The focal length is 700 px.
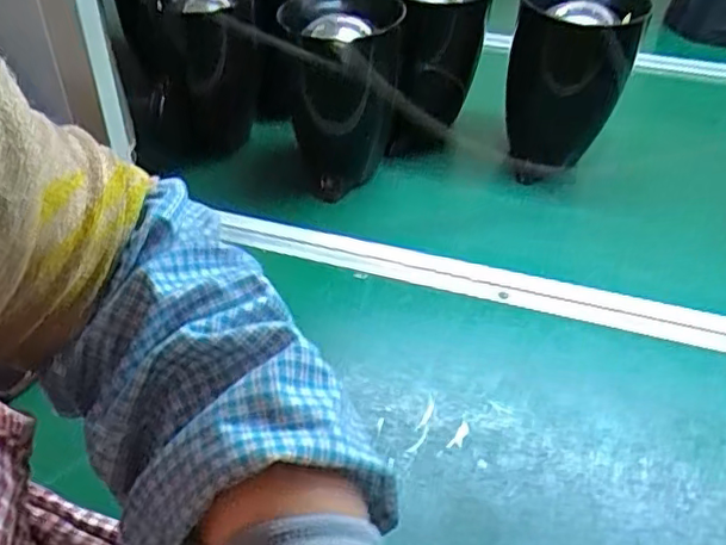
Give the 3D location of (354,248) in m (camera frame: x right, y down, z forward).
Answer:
(-0.010, -0.024, 0.737)

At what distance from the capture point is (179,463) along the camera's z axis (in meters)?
0.246

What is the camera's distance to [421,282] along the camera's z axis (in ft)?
2.304

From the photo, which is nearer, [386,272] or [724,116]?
[386,272]

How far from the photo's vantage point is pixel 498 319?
0.671m

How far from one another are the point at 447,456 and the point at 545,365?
0.138 meters

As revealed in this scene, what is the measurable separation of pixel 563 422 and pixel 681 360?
0.498 ft

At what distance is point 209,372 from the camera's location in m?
0.281

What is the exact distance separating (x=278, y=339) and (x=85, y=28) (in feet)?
1.496

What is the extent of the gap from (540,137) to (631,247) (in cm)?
19.1

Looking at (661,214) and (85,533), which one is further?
(661,214)

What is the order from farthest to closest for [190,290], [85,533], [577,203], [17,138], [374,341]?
[577,203], [374,341], [85,533], [190,290], [17,138]

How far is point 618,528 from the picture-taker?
0.521 m

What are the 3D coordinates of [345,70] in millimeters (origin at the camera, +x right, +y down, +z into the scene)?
(-20, -205, 730)

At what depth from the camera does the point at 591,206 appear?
2.779 feet

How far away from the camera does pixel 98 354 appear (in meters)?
0.296

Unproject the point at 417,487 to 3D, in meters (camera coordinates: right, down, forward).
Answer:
(0.042, 0.166, 0.536)

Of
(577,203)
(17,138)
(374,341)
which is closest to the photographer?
(17,138)

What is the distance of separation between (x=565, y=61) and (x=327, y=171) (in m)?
0.279

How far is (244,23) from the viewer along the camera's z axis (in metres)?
0.791

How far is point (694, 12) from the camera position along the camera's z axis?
118.8 centimetres
